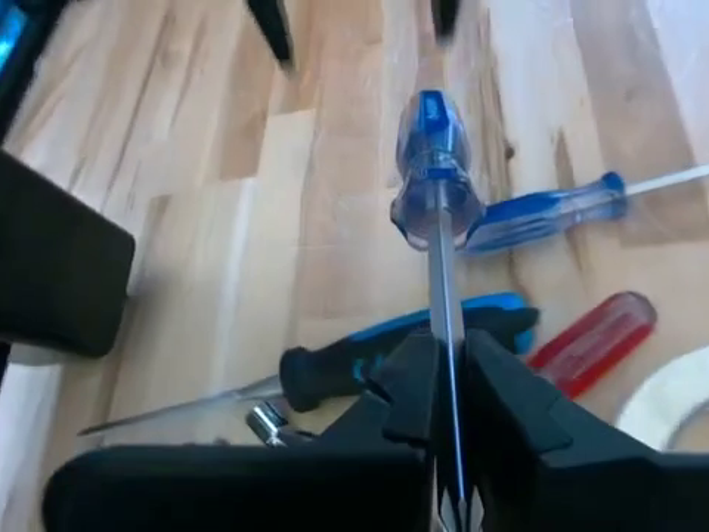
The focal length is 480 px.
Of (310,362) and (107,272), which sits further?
(107,272)

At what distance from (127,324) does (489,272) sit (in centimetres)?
23.0

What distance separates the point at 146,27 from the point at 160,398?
1.207ft

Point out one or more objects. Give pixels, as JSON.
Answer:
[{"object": "clear blue handle", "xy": [432, 163]}]

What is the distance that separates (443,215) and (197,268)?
0.234 meters

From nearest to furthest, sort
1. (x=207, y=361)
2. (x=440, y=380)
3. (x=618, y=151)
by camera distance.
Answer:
(x=440, y=380)
(x=618, y=151)
(x=207, y=361)

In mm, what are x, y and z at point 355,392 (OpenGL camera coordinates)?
(1, -61, -230)

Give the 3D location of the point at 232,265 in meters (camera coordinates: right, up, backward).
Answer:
(-0.077, 0.000, -0.311)

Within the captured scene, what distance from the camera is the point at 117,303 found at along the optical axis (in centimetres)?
28.4

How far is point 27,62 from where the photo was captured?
50.0 cm

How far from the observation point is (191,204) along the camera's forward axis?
34.6 centimetres

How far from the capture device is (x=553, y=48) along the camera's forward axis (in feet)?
0.992

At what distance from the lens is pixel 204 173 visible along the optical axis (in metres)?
0.356

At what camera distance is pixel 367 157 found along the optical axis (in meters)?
0.313

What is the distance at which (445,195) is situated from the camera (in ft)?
0.404

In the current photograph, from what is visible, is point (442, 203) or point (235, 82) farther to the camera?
point (235, 82)

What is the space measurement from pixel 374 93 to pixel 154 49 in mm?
240

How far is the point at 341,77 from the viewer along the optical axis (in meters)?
0.353
